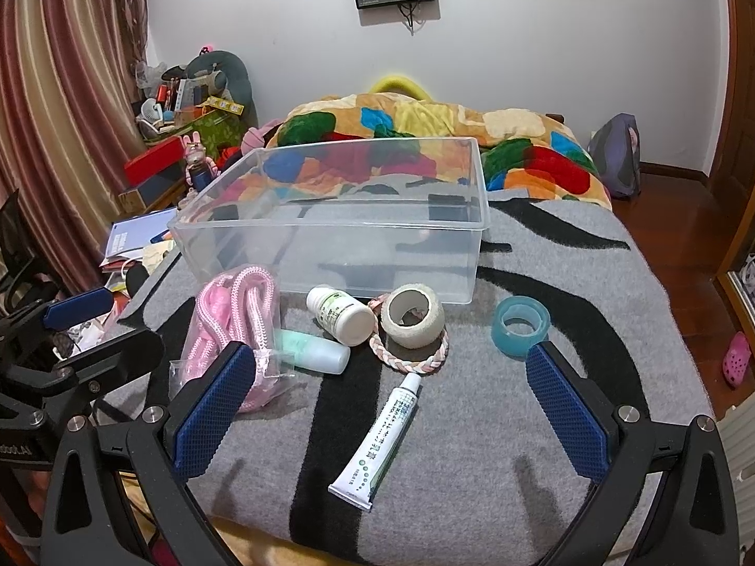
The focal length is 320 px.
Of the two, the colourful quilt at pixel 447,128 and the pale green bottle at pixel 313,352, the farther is the colourful quilt.
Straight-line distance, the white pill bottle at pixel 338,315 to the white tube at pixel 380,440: 8.1 cm.
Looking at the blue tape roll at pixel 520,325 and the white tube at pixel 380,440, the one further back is the blue tape roll.
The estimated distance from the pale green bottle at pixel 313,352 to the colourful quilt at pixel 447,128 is 79.4 cm.
